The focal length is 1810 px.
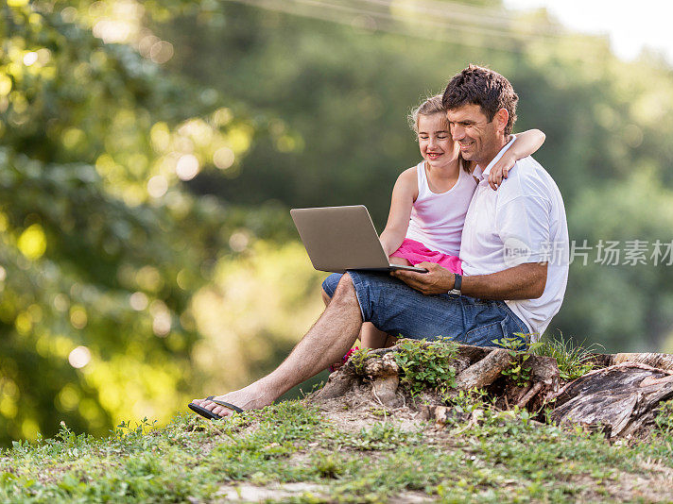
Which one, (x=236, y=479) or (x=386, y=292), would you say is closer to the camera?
(x=236, y=479)

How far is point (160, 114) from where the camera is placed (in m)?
17.0

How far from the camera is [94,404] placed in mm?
18326

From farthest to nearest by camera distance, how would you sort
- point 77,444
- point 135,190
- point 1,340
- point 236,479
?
point 135,190
point 1,340
point 77,444
point 236,479

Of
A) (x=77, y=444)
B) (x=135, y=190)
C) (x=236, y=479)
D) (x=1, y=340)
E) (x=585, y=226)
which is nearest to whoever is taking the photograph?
(x=236, y=479)

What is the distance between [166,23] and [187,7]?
935 inches

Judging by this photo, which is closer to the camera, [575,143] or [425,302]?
[425,302]

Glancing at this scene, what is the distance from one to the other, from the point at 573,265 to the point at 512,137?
24871mm

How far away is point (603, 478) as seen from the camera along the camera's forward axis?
21.4 feet

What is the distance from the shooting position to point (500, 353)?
832 centimetres

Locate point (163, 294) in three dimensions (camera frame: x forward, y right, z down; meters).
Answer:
(24.83, -2.38, 0.58)

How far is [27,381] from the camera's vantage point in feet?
57.3

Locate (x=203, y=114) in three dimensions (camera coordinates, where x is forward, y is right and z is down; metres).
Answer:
(18.08, -1.33, -1.37)

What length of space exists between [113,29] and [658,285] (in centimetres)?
1495

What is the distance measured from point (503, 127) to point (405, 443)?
238 centimetres

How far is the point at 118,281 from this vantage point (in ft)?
73.8

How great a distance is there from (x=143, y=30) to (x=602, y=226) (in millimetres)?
10110

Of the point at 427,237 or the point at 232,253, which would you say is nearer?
the point at 427,237

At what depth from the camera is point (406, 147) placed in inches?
1340

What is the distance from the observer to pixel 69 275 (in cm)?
1804

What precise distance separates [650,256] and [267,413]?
3319 cm

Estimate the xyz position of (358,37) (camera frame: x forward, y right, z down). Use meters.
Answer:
(37.00, 0.45, -4.39)

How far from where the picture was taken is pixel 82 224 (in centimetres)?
1653
